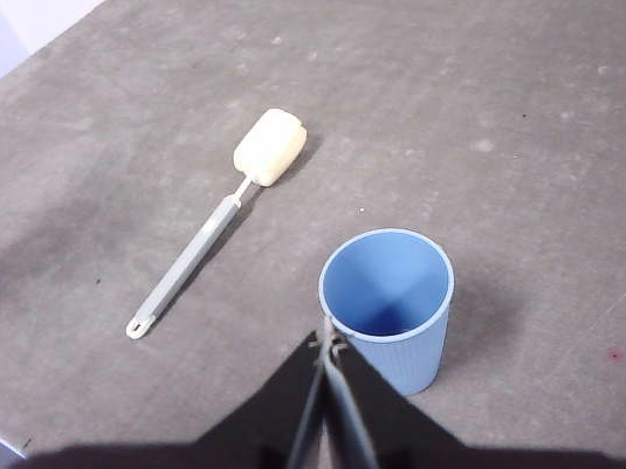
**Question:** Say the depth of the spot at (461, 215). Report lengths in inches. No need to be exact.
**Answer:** The spot at (461, 215) sits about 18 in away.

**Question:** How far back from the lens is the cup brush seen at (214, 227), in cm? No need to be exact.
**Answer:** About 52 cm from the camera.

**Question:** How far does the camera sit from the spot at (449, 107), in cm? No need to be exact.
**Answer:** 56 cm or so.

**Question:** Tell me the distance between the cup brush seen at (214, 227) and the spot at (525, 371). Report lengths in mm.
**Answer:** It's about 308 mm.

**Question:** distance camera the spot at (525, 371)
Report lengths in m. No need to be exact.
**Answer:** About 0.37 m.

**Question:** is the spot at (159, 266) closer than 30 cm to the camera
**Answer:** no

